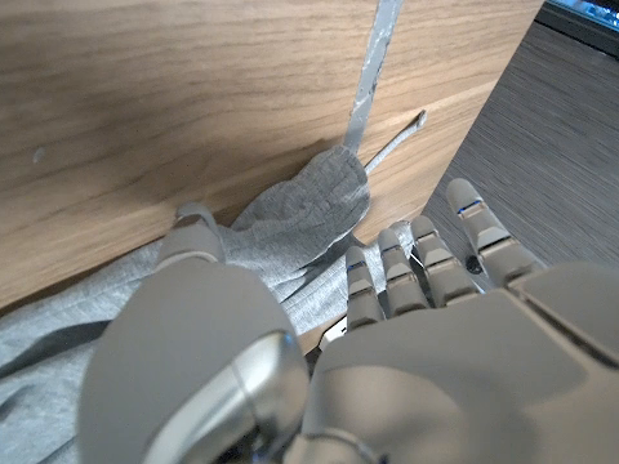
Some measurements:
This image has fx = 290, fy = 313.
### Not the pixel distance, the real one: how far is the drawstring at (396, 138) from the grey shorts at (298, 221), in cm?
About 12.9 cm

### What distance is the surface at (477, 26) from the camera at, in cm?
About 22.3 cm

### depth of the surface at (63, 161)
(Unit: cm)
About 11.4 cm

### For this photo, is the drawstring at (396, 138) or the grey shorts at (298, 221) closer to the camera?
The grey shorts

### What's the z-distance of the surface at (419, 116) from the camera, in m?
About 0.252 m

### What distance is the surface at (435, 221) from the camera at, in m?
About 1.396 m

